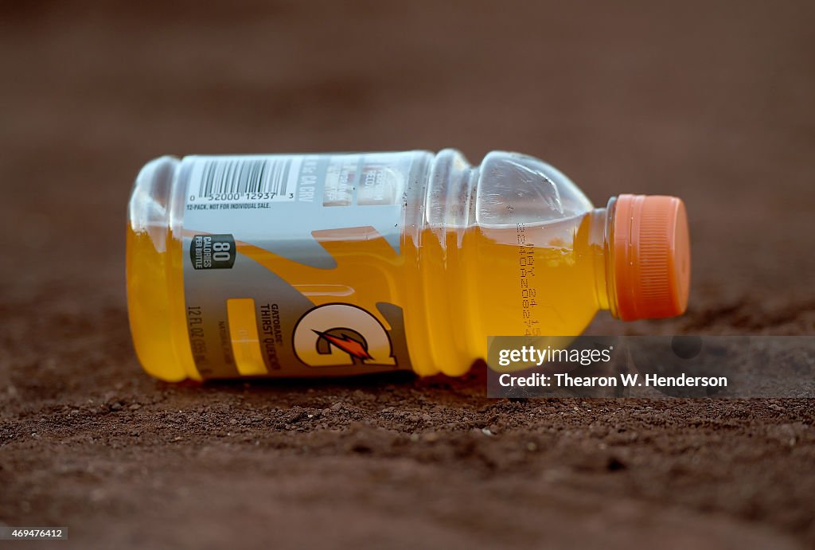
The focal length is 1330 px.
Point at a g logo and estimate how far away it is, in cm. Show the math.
Position in the image: (341, 337)
Opposite edges: (294, 332), (389, 343)
Apparent size = √((389 - 294)² + (343 - 332)²) = 96 px
Actual size ≈ 3.1 cm
Depth = focal length · actual size / apparent size = 1330 · 3.1 / 96 = 42.9 cm
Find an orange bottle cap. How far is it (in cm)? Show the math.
Position in the image: (650, 256)
Opposite edges: (647, 195), (652, 317)
Apparent size = √((652 - 647)² + (317 - 195)²) = 122 px
Actual size ≈ 3.9 cm
Depth = focal length · actual size / apparent size = 1330 · 3.9 / 122 = 42.5 cm
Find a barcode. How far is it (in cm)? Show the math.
Position in the image: (244, 178)
Opposite edges: (200, 180), (295, 177)
Apparent size = √((295 - 200)² + (180 - 177)²) = 95 px
Actual size ≈ 3.1 cm
Depth = focal length · actual size / apparent size = 1330 · 3.1 / 95 = 43.4 cm
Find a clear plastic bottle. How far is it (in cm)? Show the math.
Position in the image: (380, 263)
Opposite edges: (127, 271), (685, 251)
Apparent size = √((685 - 127)² + (271 - 251)²) = 558 px
Actual size ≈ 18.2 cm
Depth = focal length · actual size / apparent size = 1330 · 18.2 / 558 = 43.4 cm
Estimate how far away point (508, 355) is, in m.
0.439
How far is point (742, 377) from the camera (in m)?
0.448
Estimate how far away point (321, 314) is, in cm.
42.7
